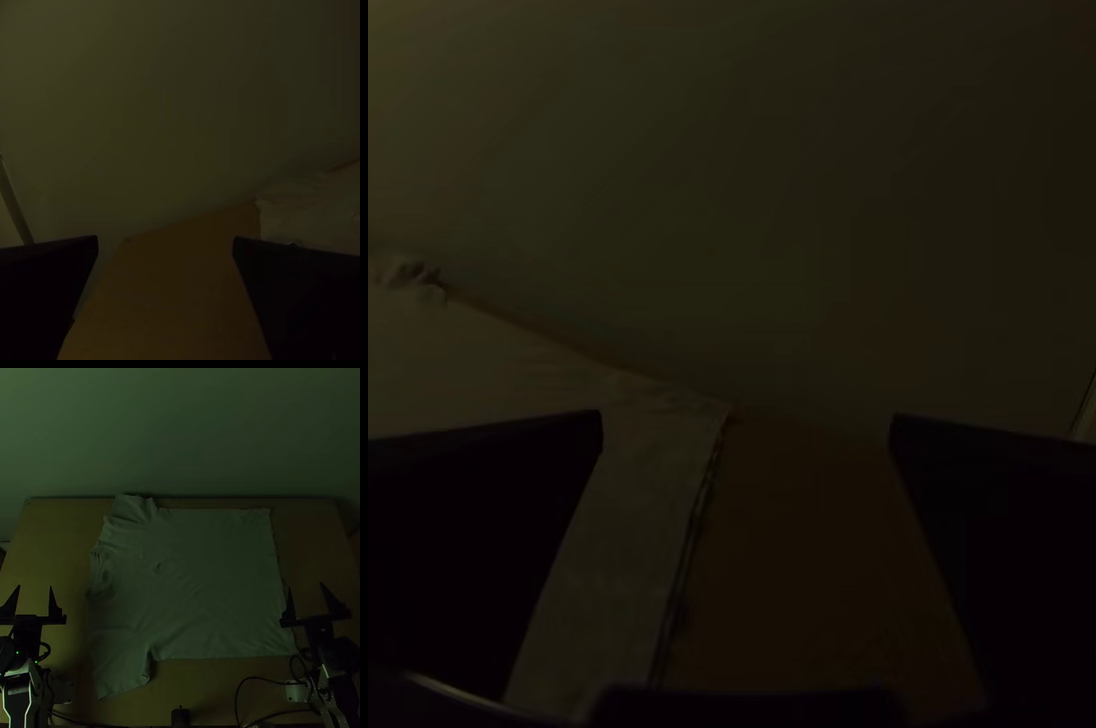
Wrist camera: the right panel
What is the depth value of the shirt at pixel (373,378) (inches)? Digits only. 11.9
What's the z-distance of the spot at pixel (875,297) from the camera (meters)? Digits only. 0.553
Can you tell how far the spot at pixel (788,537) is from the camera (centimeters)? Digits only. 34.0
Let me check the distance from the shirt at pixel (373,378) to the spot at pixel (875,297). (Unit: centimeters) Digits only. 55.0
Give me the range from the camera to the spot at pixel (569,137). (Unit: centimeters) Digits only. 52.5
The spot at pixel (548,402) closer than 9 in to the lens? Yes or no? no
